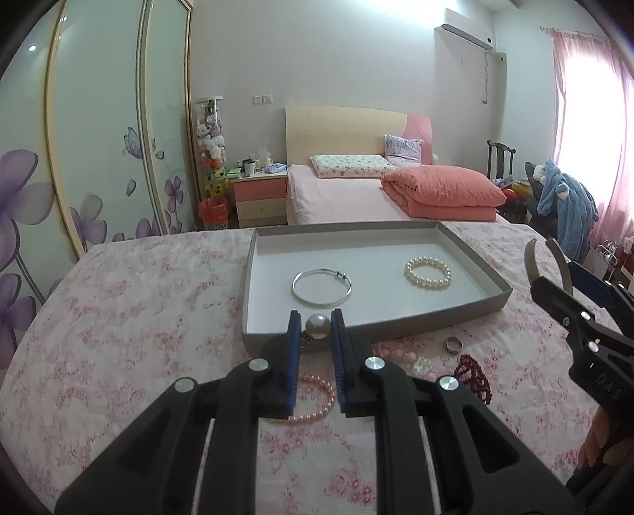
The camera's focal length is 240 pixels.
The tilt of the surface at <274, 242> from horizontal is 47°.
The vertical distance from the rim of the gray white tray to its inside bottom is 3 cm.
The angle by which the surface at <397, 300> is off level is 1°.
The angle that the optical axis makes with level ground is 32°.
